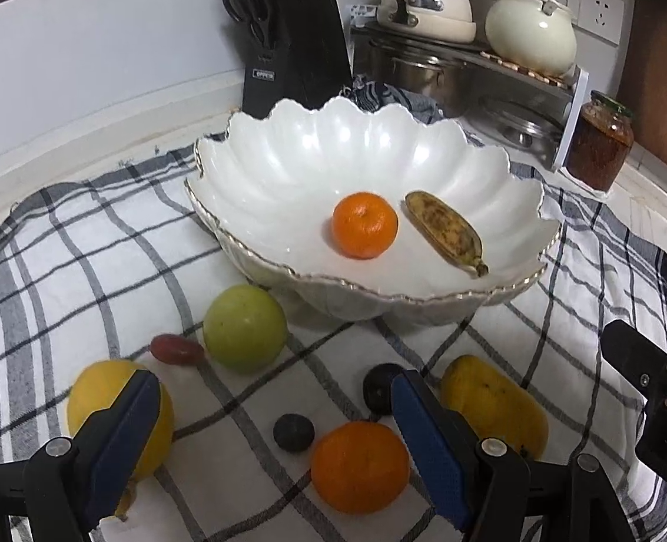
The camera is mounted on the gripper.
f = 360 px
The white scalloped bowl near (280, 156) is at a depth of 33.6 centimetres.
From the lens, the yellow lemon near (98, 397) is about 12.6 centimetres away.
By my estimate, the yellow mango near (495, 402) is 16.7 centimetres from the camera.
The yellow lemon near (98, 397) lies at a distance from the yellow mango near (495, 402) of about 19.2 centimetres.
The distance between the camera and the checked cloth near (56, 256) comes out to 25.2 centimetres.
